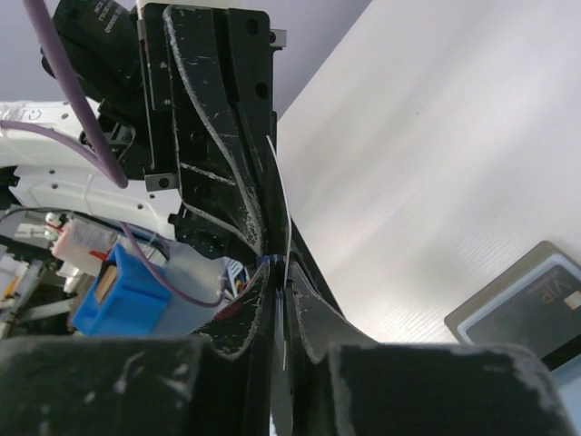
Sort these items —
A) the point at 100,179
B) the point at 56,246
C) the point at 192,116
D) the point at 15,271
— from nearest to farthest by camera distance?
the point at 192,116, the point at 100,179, the point at 56,246, the point at 15,271

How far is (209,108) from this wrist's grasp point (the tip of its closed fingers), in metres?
0.081

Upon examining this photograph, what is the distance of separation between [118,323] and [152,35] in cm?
64.3

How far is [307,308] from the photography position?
0.309ft

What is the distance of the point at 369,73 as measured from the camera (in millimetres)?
542

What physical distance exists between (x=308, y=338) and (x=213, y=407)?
45 millimetres

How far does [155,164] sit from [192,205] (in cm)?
3.5

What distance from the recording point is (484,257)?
306 millimetres

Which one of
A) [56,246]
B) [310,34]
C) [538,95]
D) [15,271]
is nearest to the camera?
[538,95]

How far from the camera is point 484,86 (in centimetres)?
37.7

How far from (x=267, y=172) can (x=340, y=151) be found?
37.5 cm

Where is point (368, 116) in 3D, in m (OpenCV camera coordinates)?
(0.110, -0.147, 0.501)

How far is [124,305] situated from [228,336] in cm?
68.2

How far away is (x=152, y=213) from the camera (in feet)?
1.435

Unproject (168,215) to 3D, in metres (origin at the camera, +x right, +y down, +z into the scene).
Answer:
(-0.151, -0.007, 0.439)

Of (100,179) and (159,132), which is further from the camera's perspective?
(100,179)

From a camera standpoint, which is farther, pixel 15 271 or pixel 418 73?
pixel 15 271

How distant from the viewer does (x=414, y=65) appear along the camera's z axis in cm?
47.2

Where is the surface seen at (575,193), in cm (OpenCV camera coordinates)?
(22.3, -2.2, 27.5)

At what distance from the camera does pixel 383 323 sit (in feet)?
1.161

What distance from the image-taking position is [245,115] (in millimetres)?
169

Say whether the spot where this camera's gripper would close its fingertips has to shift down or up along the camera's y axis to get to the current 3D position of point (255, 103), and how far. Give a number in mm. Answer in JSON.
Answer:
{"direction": "up", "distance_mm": 78}

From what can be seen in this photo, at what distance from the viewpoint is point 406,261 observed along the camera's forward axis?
1.192ft

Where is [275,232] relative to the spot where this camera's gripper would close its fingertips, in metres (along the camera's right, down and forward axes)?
(-0.003, -0.016, 0.001)

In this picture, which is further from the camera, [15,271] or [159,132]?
[15,271]

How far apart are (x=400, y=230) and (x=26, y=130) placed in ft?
1.241

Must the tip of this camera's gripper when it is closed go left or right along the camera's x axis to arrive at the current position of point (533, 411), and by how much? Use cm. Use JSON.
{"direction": "right", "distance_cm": 2.5}
